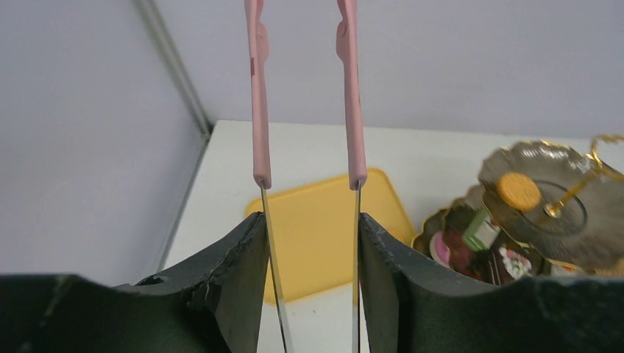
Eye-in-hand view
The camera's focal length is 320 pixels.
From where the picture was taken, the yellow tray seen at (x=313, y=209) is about 0.66 m away.
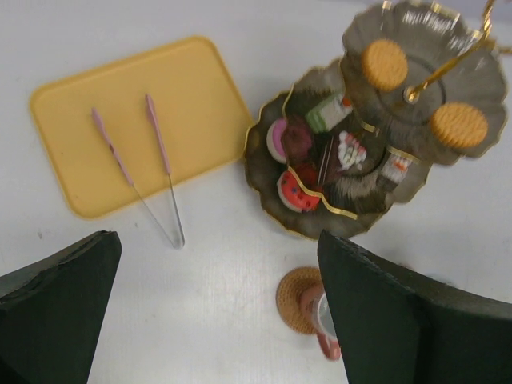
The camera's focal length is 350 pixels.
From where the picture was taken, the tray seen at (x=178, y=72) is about 0.56 m away.
